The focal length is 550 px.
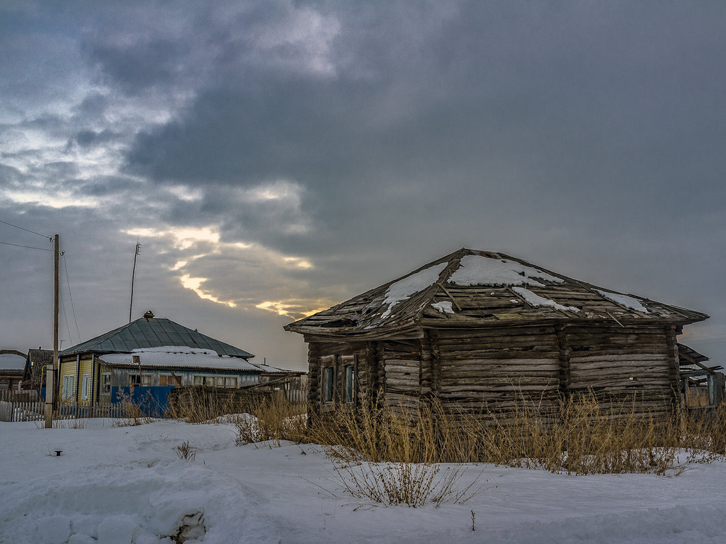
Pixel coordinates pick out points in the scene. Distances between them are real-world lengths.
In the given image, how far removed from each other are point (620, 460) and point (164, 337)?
28.5 metres

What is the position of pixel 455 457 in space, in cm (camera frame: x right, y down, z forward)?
(174, 349, 1038)

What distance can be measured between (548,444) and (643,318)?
13.2 ft

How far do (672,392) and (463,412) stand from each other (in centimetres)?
523

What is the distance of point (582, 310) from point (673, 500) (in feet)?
20.8

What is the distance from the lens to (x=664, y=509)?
543cm

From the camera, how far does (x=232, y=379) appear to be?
29.8 metres

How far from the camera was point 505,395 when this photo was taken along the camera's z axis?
11.4 metres

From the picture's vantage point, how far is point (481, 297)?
40.3ft

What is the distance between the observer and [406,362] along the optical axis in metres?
11.8

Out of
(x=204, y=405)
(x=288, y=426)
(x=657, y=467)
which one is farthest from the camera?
(x=204, y=405)

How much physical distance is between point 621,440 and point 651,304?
599 centimetres

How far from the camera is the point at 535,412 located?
11.3 m

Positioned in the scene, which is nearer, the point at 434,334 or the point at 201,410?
the point at 434,334

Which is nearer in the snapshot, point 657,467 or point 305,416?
point 657,467

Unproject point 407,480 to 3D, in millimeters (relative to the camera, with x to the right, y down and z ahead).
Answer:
(502, 2363, 6256)

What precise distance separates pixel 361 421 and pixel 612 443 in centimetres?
514

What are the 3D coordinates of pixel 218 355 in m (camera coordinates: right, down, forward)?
(-8.36, 4.86, 31.93)

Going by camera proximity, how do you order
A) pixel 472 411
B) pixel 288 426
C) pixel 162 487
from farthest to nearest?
pixel 288 426, pixel 472 411, pixel 162 487

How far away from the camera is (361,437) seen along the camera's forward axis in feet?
35.5

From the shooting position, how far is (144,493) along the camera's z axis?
580 centimetres

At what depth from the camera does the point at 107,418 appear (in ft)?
68.8

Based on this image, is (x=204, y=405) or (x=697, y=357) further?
(x=204, y=405)
